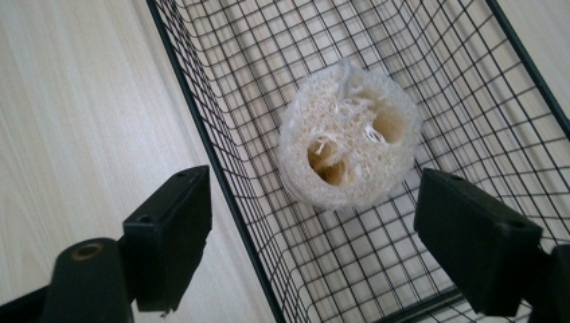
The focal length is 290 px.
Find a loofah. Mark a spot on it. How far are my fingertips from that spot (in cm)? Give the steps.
Where the fingertips would meet: pixel (307, 178), depth: about 11.2 cm
Loofah: pixel (350, 144), depth: about 12.6 cm
Ahead = object depth - fingertip depth = 12.6 - 11.2 = 1.4 cm
Right of the fingertips: about 1.9 cm
Down from the fingertips: about -1.4 cm
Distance = sqrt(ahead^2 + right^2 + down^2) = sqrt(1.4^2 + 1.9^2 + (-1.4)^2) = 2.7 cm
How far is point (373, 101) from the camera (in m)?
0.124
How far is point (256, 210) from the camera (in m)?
0.205
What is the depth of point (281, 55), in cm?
21.5
